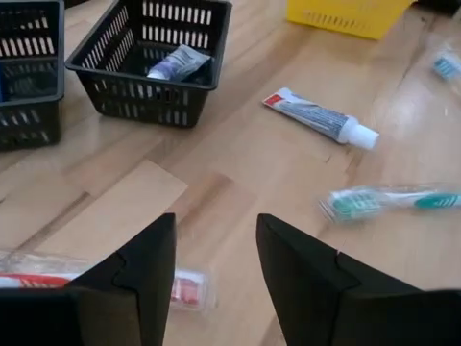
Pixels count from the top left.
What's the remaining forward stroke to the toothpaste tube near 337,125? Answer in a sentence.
Along the tool axis, the toothpaste tube near 337,125 sits beyond the tool tip by 0.16 meters.

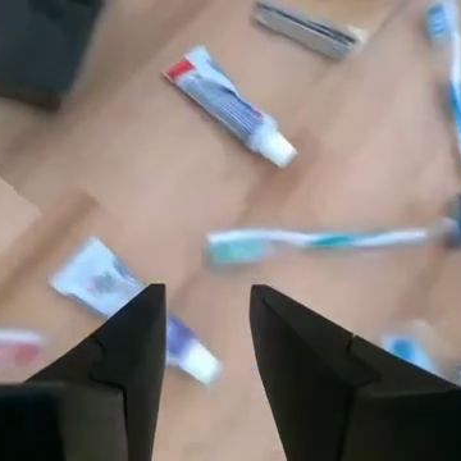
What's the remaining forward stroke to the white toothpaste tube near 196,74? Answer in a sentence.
Along the tool axis, the white toothpaste tube near 196,74 sits beyond the tool tip by 0.20 meters.

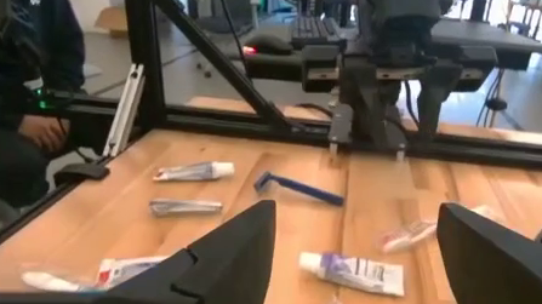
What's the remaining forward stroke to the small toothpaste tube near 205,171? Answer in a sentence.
Along the tool axis, the small toothpaste tube near 205,171 sits beyond the tool tip by 0.38 meters.

